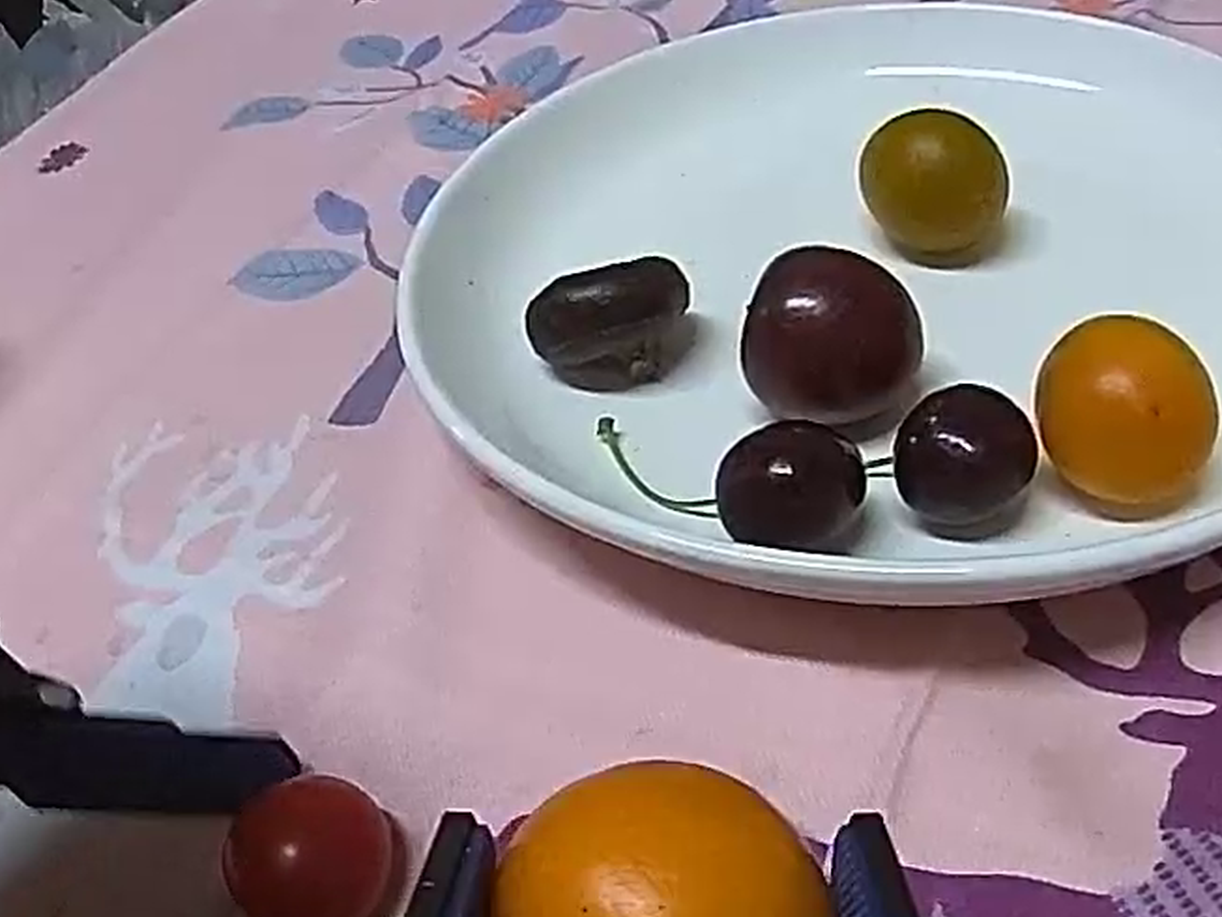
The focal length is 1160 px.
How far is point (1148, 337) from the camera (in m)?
0.205
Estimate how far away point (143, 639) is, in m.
0.256
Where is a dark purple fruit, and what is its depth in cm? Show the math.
Location: (829, 332)
Edge pixels: (746, 318), (924, 352)
Span in pixels = √((924 - 746)² + (352 - 318)²) = 181 px
Physical span ≈ 3.8 cm
Distance from the camera = focal length × physical span / span in pixels = 1160 × 3.8 / 181 = 24.4 cm
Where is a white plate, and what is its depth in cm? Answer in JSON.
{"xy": [1174, 189], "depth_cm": 29.3}
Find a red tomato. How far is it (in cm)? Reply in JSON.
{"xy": [309, 856], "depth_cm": 18.6}
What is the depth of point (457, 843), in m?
0.115
